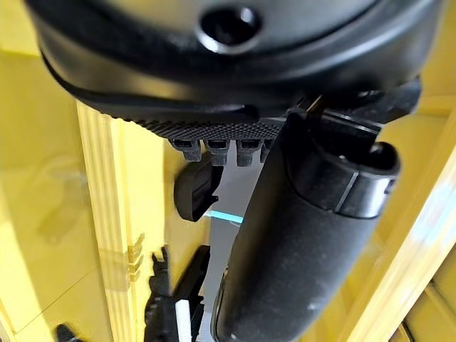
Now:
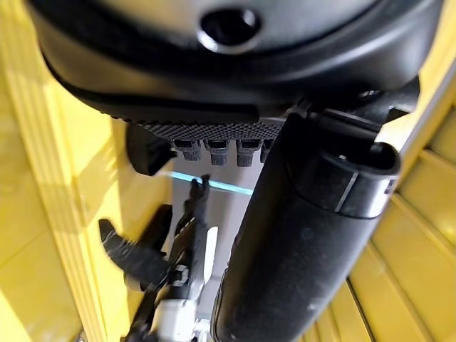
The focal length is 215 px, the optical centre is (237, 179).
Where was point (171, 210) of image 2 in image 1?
[209, 251]
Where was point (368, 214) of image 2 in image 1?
on the gripper
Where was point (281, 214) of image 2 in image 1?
on the gripper
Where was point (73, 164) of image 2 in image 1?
[128, 213]
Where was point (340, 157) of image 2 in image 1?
on the gripper
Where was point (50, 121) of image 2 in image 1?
[112, 175]
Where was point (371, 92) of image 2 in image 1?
on the gripper
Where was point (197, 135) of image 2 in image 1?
on the gripper
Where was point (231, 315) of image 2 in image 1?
on the gripper
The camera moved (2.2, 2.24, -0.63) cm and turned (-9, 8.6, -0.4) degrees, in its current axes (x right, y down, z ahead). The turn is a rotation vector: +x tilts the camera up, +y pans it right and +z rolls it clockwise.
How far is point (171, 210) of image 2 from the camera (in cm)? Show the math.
Same point in image 1: (209, 251)
Lens distortion: small
With the camera's turn undone = (209, 251) rotated by (9, -8.6, 0.4) degrees = (177, 216)
Disparity in x = 177 - 171 = 6 px, too small to triangulate
Depth by eye: about 73.5 cm
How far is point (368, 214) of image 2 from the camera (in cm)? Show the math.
Same point in image 1: it moves with the camera, so can't triangulate
Depth by eye: about 6.1 cm
